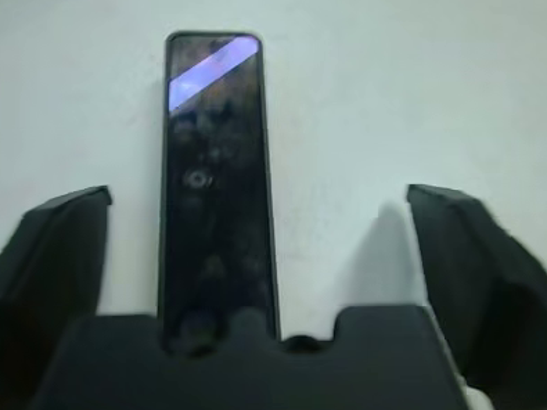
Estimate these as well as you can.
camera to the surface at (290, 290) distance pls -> ~10.5 cm.
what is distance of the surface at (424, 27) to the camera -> ~13.8 cm.
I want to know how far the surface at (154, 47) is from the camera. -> ~12.6 cm.
